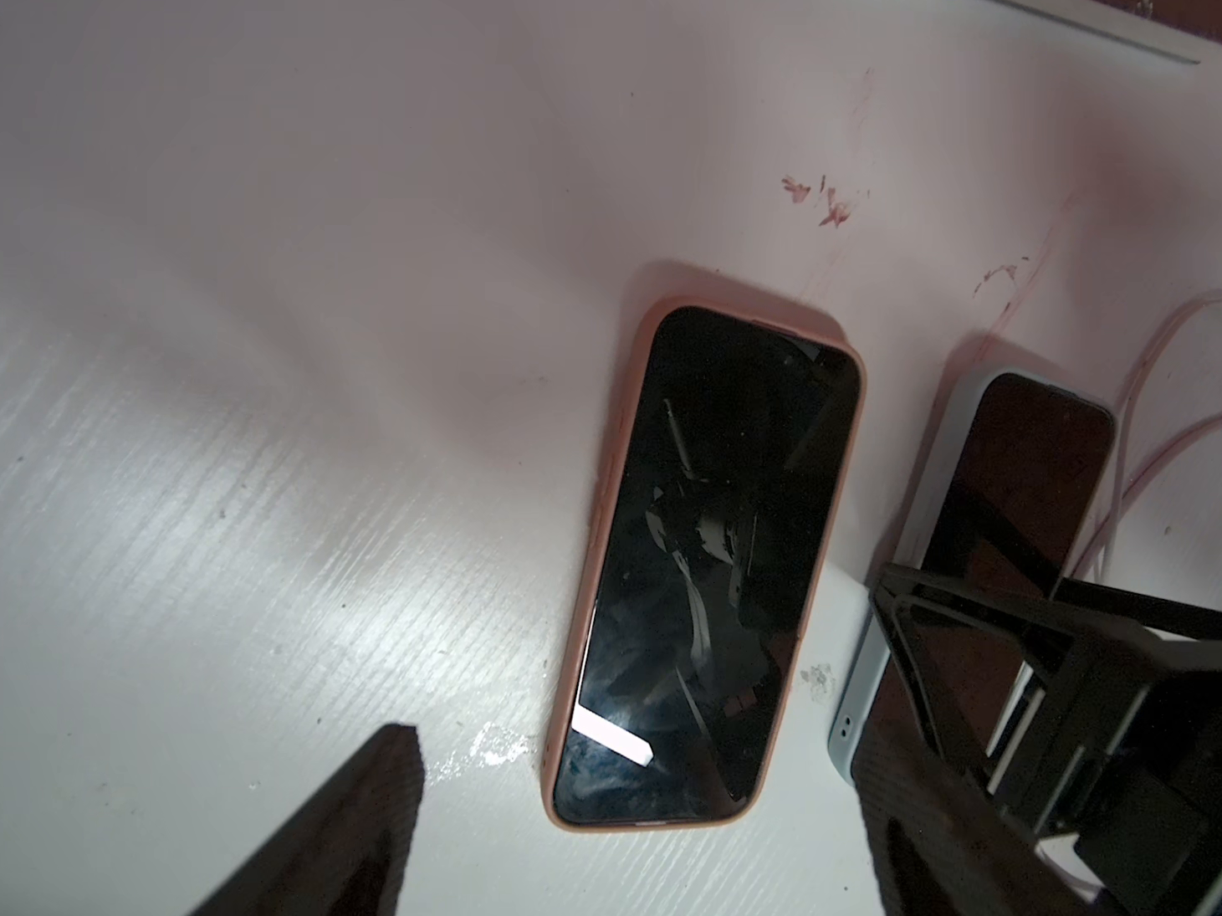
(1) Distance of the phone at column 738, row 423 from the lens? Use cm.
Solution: Roughly 16.5 cm from the viewpoint.
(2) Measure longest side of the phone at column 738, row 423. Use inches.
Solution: About 6.0 in.
